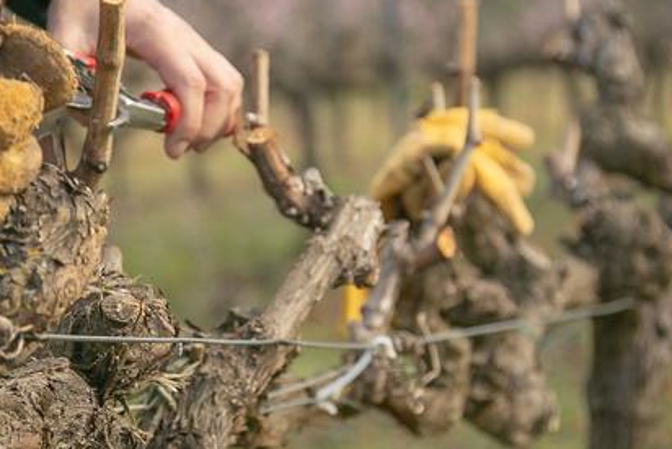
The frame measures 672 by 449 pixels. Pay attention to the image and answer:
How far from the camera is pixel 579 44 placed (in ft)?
11.0

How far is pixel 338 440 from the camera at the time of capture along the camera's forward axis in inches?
229

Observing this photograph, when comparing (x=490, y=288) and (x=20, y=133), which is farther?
(x=490, y=288)

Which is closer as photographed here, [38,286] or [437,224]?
[38,286]

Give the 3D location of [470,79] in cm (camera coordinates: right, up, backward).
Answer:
(22, 23, -242)

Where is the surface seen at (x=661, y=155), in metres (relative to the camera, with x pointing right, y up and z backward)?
(0.69, 0.14, -3.18)

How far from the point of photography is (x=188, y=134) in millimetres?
1527

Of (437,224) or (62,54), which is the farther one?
(437,224)

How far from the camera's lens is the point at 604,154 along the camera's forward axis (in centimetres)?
317

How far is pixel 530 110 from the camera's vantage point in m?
21.7

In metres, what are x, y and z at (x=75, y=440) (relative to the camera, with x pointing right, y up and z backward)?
(-0.24, -0.20, -1.44)

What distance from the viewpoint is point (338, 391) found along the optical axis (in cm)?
202

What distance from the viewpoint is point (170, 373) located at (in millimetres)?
1737

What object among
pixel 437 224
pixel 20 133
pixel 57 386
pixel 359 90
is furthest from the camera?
pixel 359 90

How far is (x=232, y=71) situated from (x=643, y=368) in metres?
1.68

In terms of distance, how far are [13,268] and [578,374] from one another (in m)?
5.36

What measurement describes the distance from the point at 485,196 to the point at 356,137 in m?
17.2

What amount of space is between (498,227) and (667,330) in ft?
1.79

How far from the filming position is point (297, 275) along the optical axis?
1.84m

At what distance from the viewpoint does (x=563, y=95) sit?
24.2 m

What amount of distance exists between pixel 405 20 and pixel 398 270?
19522 millimetres

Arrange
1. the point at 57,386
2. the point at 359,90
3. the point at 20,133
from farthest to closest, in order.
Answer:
the point at 359,90, the point at 57,386, the point at 20,133

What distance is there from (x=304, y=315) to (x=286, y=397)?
0.32 meters
